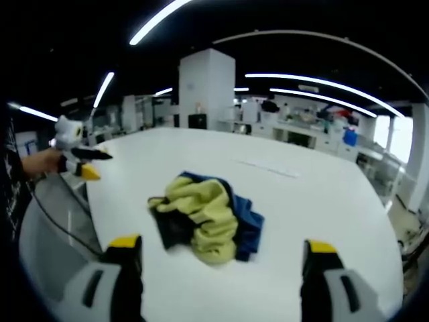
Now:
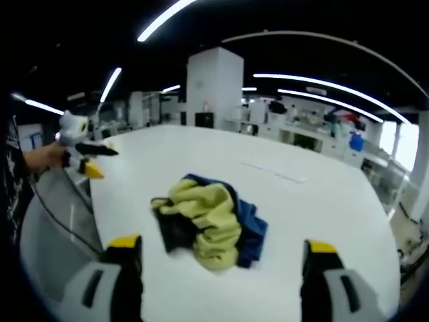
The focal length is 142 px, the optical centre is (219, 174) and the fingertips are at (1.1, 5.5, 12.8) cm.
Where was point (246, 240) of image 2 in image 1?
[243, 232]
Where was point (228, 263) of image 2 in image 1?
[226, 257]
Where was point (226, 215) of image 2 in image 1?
[222, 209]
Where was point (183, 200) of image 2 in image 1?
[179, 196]
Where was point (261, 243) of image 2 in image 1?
[259, 235]
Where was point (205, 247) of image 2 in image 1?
[203, 241]
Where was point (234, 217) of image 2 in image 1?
[230, 211]
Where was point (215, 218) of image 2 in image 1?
[211, 212]
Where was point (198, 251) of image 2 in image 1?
[196, 246]
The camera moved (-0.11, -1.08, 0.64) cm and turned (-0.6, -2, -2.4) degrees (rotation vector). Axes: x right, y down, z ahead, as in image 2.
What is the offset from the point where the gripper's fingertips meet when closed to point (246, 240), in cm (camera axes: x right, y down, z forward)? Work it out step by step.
Match in image 1: (243, 232)
Lens distortion: small
With the camera's turn undone = (243, 232) rotated by (0.6, 2, 2.4) degrees = (246, 232)
Parallax in y = 232 - 240 = -8 px, too small to triangulate
Estimated depth ~ 22.3 cm
Right of the camera ~ 4.6 cm
Down from the camera ~ 11.4 cm
From the fingertips = (right, down, depth) - fingertips = (4.6, 11.4, 22.3) - (1.1, 5.5, 12.8) = (3.5, 5.9, 9.5) cm
Between the fingers? no
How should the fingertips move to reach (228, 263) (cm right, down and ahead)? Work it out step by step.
Match in image 1: (226, 257)
Lens distortion: too large to triangulate
Estimated depth ~ 19.7 cm
Right of the camera ~ 1.4 cm
Down from the camera ~ 14.5 cm
From the fingertips = (right, down, depth) - fingertips = (1.4, 14.5, 19.7) - (1.1, 5.5, 12.8) = (0.3, 9.0, 6.9) cm
Between the fingers? no
